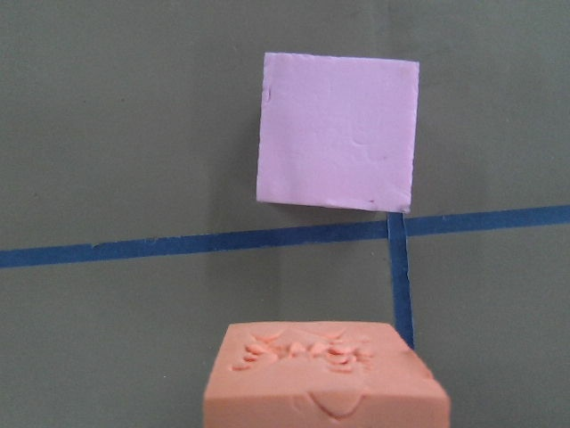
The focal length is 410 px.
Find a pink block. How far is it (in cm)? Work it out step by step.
Location: (337, 131)
Edges: (260, 127), (414, 137)
Size in pixels = √((414 − 260)² + (137 − 127)²) = 154 px
Actual size ≈ 6.2 cm
Distance = focal length × actual size / size in pixels = 410 × 6.2 / 154 = 16.5 cm
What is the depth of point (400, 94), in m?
0.164
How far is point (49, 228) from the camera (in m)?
0.227
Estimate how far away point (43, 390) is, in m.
0.230
